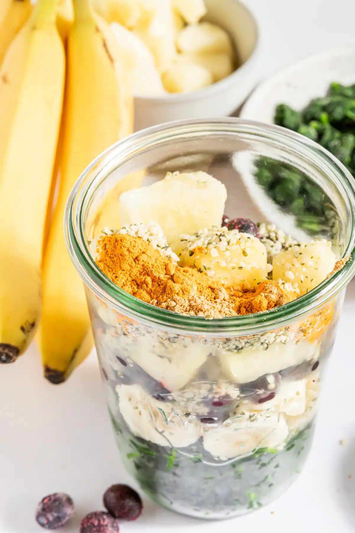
is the frozen blueberry at 54,510 closer than 30 in to the camera
Reply YES or NO.
Answer: YES.
Of the blueberry on table at 123,502 and the spot at pixel 263,364, which has the smaller depth?
Answer: The spot at pixel 263,364.
The spot at pixel 28,186 vs the spot at pixel 166,299: is the first one farther from the camera? Reply YES or NO.
Answer: YES.
How much is the distance from the blueberry on table at 123,502 to the frozen blueberry at 54,510 in inches?
Answer: Roughly 1.0 in.
Camera-to-spot at pixel 101,107 range in inches?
Answer: Roughly 15.9 in.
Between the spot at pixel 166,299 and the spot at pixel 28,186, how far is it in inches?
Answer: Roughly 5.1 in.
Quick check: how far is the spot at pixel 263,364 from the spot at pixel 101,107 in inches?
Answer: Roughly 6.6 in.
